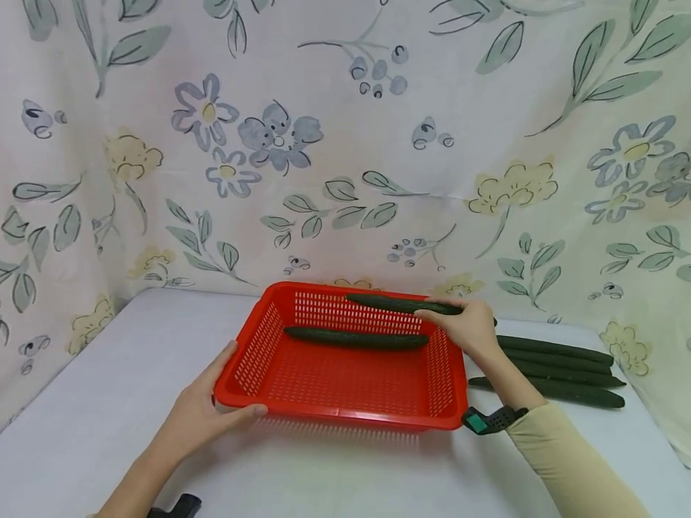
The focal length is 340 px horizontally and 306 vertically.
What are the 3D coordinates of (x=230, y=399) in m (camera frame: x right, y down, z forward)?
(-0.150, 0.207, 0.460)

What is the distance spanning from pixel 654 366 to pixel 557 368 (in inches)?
6.14

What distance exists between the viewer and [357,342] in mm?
637

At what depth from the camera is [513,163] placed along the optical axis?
47.9 centimetres

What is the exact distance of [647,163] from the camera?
0.462m

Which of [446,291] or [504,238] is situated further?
[446,291]

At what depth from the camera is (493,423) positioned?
392 millimetres

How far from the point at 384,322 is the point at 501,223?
11.90 inches

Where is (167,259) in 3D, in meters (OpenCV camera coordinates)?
(-0.357, 0.000, 0.718)

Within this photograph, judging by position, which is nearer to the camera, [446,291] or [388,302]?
[388,302]

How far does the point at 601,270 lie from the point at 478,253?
0.247 meters

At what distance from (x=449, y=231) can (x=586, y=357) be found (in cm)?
38.9

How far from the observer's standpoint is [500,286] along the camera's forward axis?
64.7cm

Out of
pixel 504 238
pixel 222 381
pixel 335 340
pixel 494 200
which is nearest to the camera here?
pixel 222 381

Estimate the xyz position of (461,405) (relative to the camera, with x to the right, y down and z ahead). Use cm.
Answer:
(15.8, 22.2, 44.6)

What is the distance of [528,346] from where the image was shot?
1.994ft

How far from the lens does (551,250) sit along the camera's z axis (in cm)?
58.2

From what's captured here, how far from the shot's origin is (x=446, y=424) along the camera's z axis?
432 mm

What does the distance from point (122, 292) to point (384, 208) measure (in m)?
0.566

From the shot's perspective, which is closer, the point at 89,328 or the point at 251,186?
the point at 251,186

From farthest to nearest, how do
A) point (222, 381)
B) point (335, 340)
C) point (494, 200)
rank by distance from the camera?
1. point (335, 340)
2. point (494, 200)
3. point (222, 381)

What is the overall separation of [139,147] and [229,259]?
0.821 ft

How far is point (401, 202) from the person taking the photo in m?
0.553
